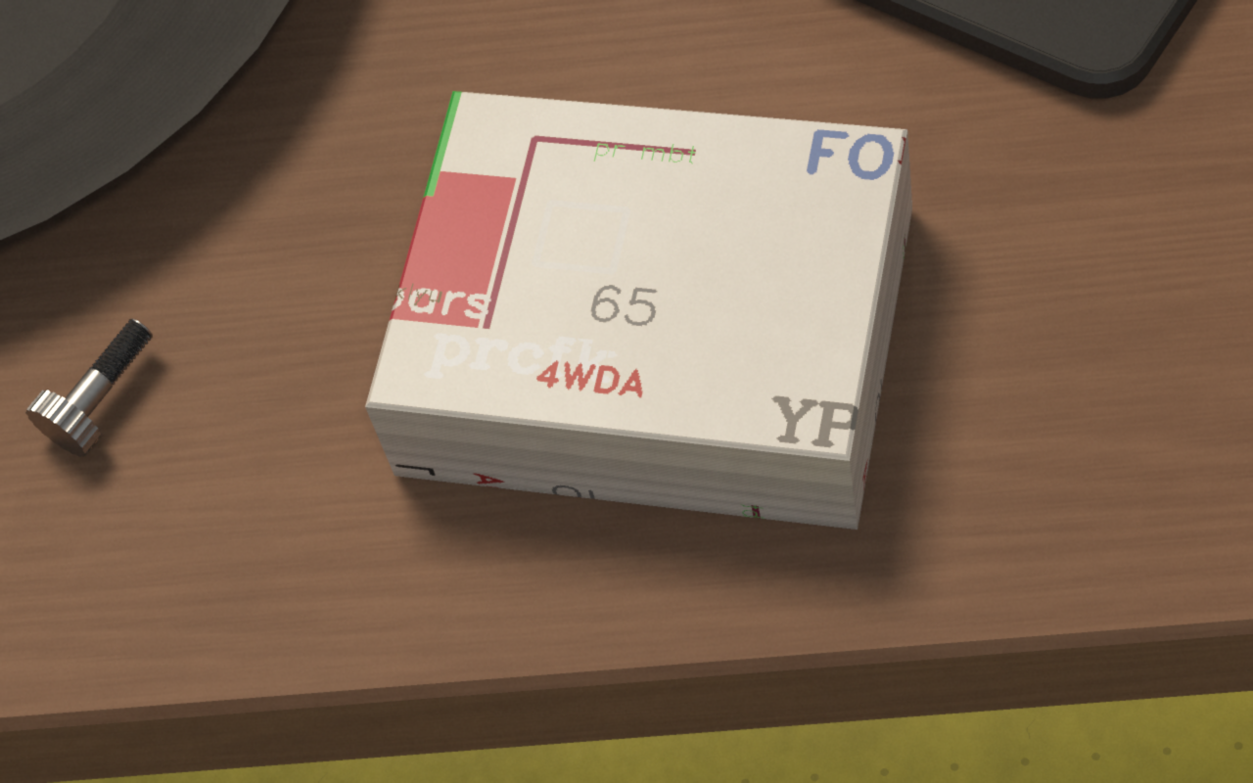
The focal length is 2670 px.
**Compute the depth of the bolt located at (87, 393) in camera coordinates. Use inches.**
Around 20.5 inches

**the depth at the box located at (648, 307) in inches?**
Around 19.3 inches

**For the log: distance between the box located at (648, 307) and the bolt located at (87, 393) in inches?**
Around 4.5 inches

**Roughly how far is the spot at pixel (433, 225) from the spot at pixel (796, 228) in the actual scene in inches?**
Around 2.7 inches

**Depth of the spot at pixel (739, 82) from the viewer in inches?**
Around 21.6 inches

